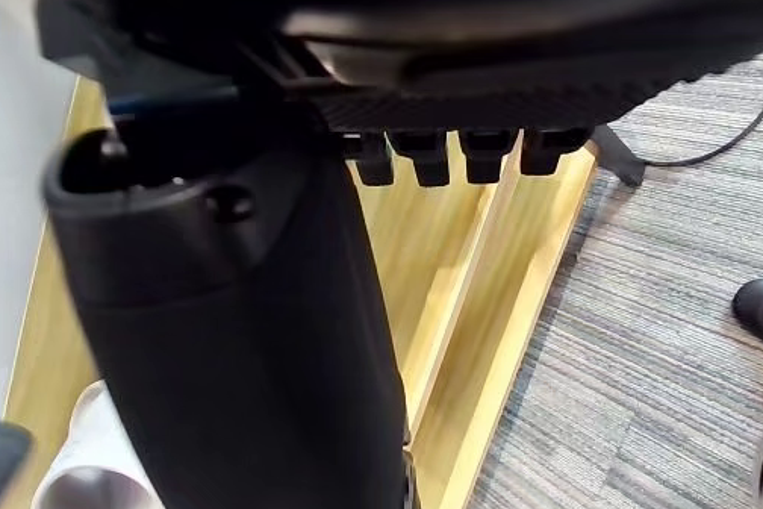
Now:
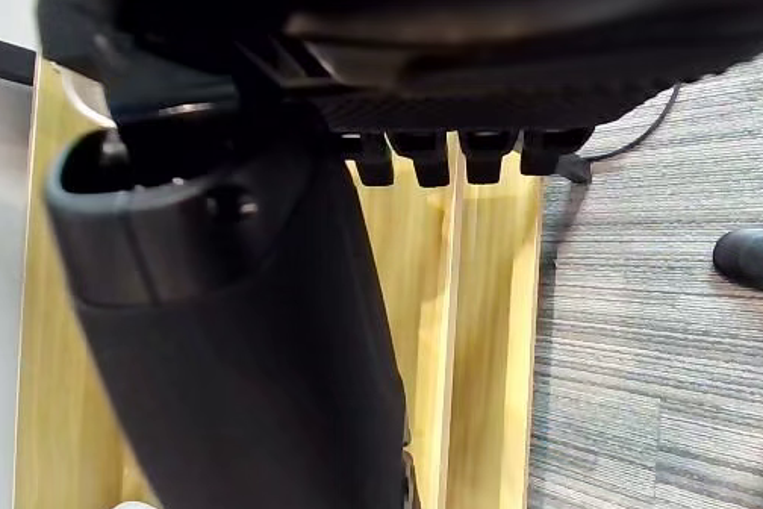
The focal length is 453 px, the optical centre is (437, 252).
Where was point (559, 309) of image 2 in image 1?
[566, 302]
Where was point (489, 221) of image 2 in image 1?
[526, 200]
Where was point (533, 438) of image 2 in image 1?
[504, 411]
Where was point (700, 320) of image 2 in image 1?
[698, 353]
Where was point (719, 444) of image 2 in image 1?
[675, 470]
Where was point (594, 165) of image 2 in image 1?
[648, 170]
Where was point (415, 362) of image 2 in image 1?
[416, 324]
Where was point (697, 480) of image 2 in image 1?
[642, 494]
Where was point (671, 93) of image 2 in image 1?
[752, 120]
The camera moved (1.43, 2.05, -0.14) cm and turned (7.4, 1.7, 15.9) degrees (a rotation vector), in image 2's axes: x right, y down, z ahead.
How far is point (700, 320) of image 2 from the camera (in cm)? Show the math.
Same point in image 1: (698, 353)
Lens distortion: small
Without the rotation = (698, 353) rotated by (-7.4, -1.7, -15.9) degrees = (713, 338)
Parallax in y = 338 − 320 = 18 px
Pixels from centre = 338 − 252 = 86 px
Depth = (focal length × move down − pixels from centre × move ahead) ÷ parallax = (453 × 2.05 − 86 × (-0.14)) ÷ 18 = (928.65 − (-12.04)) ÷ 18 = 940.69 ÷ 18 = 52.3 cm
